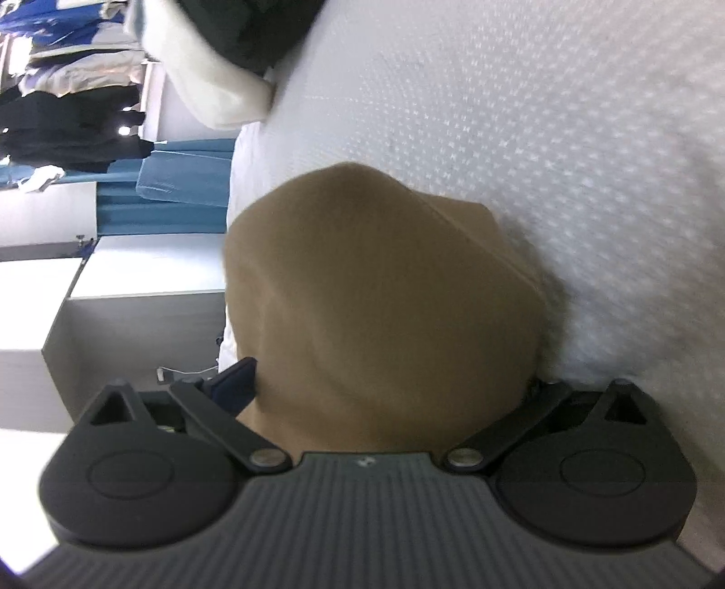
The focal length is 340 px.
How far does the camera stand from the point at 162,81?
1566 mm

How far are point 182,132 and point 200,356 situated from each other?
1.44 metres

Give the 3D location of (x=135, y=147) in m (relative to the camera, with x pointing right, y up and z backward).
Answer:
(-0.913, 0.529, -1.001)

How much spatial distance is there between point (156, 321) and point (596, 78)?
1.72 m

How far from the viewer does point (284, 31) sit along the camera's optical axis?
0.28 m

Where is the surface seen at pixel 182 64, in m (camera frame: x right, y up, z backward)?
(-0.208, 0.242, -0.273)

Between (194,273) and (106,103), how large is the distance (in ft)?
3.13

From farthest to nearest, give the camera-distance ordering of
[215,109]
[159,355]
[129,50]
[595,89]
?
[159,355], [129,50], [215,109], [595,89]

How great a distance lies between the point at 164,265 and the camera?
5.141ft

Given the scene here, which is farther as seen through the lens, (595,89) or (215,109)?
(215,109)

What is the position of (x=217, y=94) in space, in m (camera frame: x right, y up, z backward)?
(-0.180, 0.222, -0.323)

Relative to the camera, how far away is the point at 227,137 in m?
1.98

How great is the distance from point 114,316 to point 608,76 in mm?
1747

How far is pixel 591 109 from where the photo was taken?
0.08 metres

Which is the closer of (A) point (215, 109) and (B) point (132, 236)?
(A) point (215, 109)

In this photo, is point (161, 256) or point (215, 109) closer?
point (215, 109)

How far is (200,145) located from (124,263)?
0.86 meters

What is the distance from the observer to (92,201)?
158.5cm

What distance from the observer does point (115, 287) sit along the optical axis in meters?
1.26

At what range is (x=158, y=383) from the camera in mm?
1446

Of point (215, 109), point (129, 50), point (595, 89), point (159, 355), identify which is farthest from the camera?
point (159, 355)

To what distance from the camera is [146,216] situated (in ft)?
6.15

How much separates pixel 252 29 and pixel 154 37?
0.12 metres
